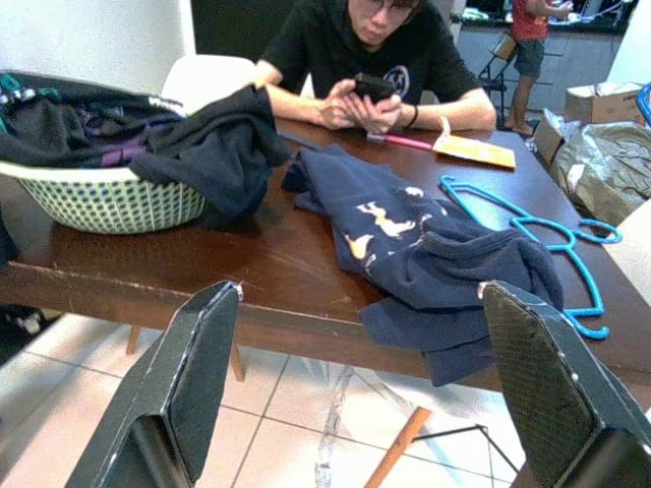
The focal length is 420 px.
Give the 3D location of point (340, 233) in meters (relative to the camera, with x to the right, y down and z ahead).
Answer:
(0.011, -0.009, 0.415)

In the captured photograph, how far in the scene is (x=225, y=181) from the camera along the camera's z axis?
0.385m

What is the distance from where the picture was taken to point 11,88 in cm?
42.8

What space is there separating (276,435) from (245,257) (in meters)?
0.775

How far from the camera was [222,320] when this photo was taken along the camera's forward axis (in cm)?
9.7

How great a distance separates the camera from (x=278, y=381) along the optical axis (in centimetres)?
116.8

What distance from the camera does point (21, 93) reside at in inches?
16.87

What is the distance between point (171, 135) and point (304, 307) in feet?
0.673

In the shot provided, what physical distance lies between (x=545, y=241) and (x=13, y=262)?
0.562 metres

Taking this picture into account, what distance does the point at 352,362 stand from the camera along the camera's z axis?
0.352 m

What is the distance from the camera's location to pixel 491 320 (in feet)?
0.350

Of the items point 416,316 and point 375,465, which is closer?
point 416,316

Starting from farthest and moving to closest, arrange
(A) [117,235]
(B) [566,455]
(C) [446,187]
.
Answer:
(C) [446,187] → (A) [117,235] → (B) [566,455]

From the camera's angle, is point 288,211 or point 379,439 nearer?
point 288,211

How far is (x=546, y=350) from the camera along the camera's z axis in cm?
8.0

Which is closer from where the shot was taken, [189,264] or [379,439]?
[189,264]

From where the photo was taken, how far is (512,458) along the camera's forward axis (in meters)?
0.991

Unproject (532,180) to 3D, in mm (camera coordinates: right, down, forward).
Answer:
(322, -98, 652)

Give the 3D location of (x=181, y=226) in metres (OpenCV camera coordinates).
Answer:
(-0.161, -0.018, 0.451)

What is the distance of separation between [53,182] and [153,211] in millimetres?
86

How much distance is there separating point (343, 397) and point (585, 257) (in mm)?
823

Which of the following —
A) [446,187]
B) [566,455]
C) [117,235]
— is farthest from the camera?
[446,187]
